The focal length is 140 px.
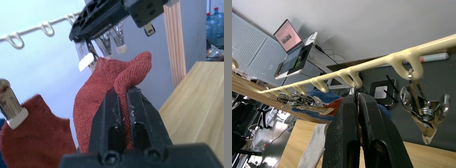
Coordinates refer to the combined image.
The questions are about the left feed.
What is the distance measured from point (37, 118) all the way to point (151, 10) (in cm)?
17.3

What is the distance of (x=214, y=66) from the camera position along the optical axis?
444 millimetres

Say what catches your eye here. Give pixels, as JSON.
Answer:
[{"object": "clip", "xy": [104, 46]}]

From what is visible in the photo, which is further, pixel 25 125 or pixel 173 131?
pixel 173 131

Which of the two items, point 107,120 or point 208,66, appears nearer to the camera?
point 107,120

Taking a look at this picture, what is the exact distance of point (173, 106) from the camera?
0.355 meters

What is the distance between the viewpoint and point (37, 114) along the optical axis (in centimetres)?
16.9

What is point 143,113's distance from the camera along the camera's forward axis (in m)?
0.067

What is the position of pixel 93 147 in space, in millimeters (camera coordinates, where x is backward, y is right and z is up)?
(-60, -8, -28)

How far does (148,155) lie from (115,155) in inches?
0.49

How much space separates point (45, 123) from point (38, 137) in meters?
0.017

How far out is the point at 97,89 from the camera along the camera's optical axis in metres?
0.119

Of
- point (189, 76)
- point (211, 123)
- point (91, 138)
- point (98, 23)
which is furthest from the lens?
point (189, 76)

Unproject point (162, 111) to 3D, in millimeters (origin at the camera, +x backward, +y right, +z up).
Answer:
(-354, 130, -74)

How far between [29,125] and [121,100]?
0.449ft

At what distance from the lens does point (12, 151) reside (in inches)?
5.85

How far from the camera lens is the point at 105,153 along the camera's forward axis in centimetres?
5.4

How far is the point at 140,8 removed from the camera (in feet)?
0.379
